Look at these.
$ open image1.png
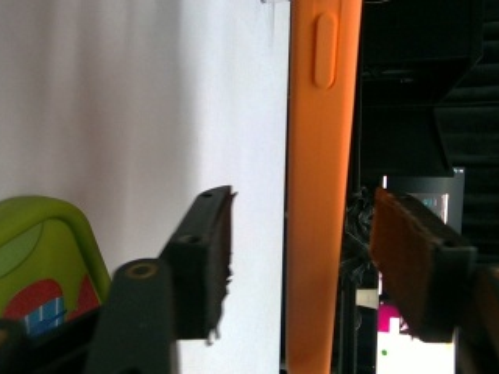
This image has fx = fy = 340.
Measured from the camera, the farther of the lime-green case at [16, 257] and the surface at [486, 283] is the lime-green case at [16, 257].
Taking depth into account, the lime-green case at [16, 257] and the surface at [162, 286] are 2.4 inches apart.
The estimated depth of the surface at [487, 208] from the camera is 85.9 inches.
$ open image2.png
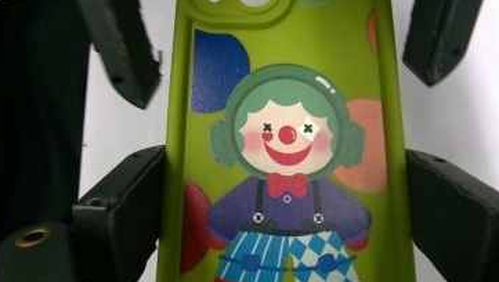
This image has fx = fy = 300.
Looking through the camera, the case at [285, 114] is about 3.4 inches away.
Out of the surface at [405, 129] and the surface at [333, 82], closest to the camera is the surface at [333, 82].
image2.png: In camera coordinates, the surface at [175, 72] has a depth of 3.5 inches.
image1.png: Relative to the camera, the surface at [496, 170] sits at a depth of 83.8 inches.
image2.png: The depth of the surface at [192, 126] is 3.4 inches.
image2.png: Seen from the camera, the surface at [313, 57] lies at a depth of 3.5 inches.
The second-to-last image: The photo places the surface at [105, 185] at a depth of 5.7 inches.
